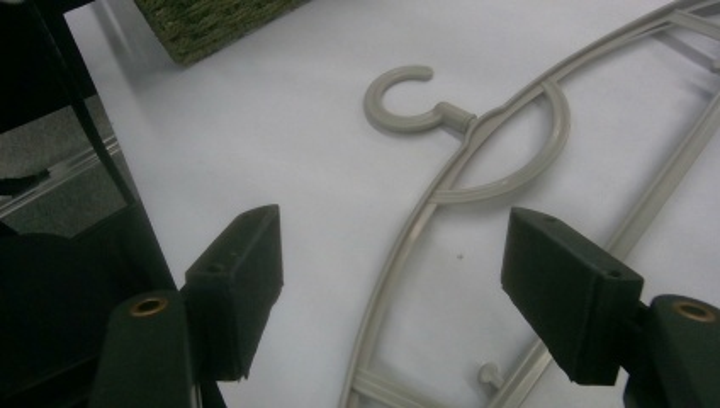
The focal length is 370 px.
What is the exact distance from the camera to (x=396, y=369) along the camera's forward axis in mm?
175

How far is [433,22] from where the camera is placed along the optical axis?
0.989ft

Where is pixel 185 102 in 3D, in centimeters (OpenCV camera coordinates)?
(-13.9, -8.1, 29.4)

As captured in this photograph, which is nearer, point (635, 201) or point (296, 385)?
point (296, 385)

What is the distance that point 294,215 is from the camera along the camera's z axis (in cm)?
22.7

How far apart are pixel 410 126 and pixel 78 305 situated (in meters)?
0.253

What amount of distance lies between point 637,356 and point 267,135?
24.1 centimetres

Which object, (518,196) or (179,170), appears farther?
(179,170)

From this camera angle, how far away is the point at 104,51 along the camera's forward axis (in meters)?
0.348

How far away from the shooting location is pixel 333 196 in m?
0.229

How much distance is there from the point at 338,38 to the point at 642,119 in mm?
226

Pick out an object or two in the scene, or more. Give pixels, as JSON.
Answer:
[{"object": "flat-lying hanger", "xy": [496, 162]}]

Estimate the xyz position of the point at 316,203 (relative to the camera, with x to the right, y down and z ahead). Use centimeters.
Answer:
(-2.6, 0.0, 22.9)

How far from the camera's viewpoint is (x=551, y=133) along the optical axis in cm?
22.4

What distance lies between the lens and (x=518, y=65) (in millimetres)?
263

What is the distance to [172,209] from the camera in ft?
0.794

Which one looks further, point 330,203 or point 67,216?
point 67,216

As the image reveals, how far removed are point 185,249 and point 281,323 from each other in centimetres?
8.0
